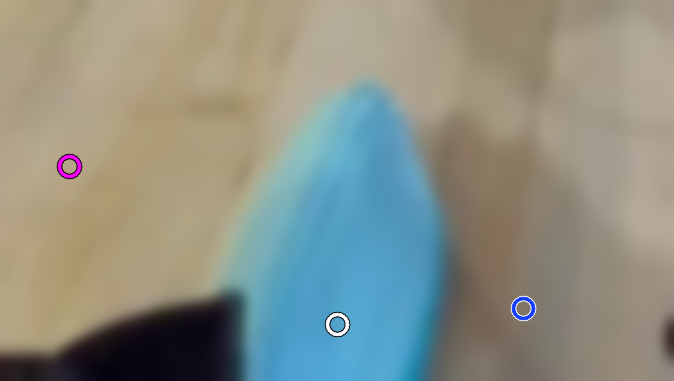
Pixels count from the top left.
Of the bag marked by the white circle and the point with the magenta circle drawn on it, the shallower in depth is the bag marked by the white circle.
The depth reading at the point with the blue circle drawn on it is 420mm.
